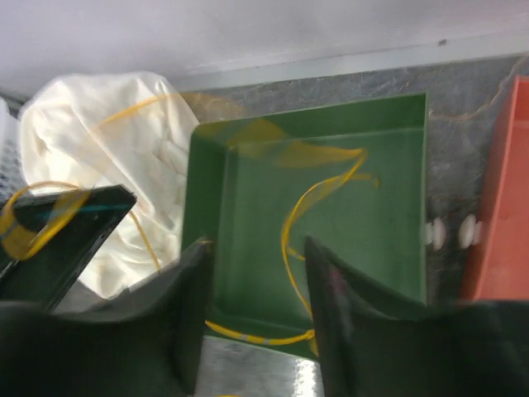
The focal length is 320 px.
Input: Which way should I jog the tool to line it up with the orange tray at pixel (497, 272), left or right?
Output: right
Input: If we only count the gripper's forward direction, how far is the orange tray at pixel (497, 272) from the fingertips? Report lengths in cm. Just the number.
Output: 2.4
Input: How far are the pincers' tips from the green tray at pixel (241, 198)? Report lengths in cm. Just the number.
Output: 18.2
